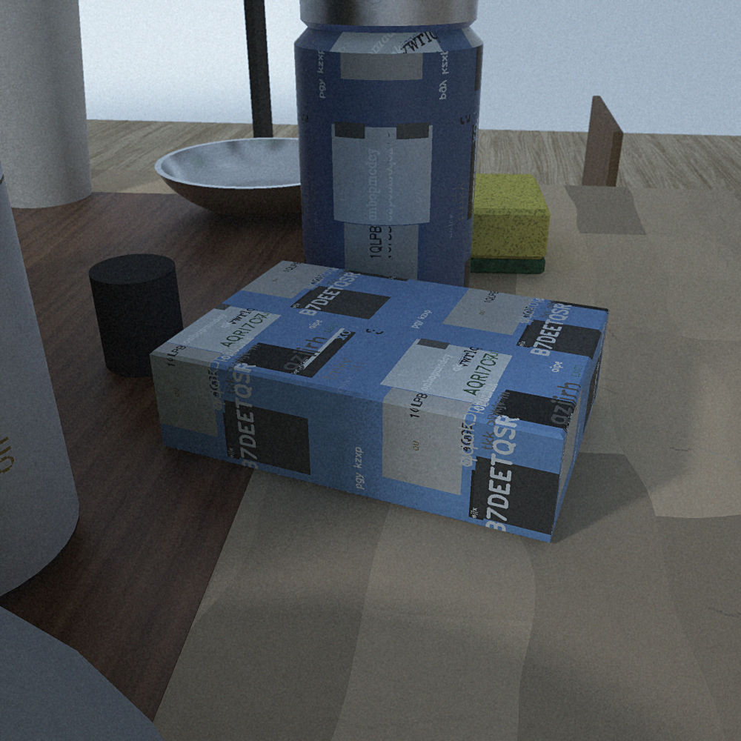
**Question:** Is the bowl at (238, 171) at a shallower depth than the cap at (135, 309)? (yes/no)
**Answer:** no

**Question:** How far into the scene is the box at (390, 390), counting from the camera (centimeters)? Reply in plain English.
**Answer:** In camera coordinates, the box at (390, 390) has a depth of 17.8 centimetres.

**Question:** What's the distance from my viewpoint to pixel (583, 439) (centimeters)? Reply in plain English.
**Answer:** Seen from the camera, pixel (583, 439) lies at a depth of 21.4 centimetres.

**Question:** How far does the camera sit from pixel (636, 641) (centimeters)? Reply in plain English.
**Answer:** From the viewpoint of this photo, pixel (636, 641) is 15.2 centimetres away.

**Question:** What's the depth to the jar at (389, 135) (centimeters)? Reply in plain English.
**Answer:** Relative to the camera, the jar at (389, 135) sits at a depth of 23.3 centimetres.

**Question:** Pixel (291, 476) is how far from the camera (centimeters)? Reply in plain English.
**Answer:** Measured from the camera, pixel (291, 476) is 19.6 centimetres away.

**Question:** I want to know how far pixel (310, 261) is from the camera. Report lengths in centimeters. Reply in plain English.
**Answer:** In this image, the depth of pixel (310, 261) is roughly 26.9 centimetres.

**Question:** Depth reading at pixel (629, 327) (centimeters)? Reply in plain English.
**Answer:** The depth at pixel (629, 327) is 27.5 centimetres.

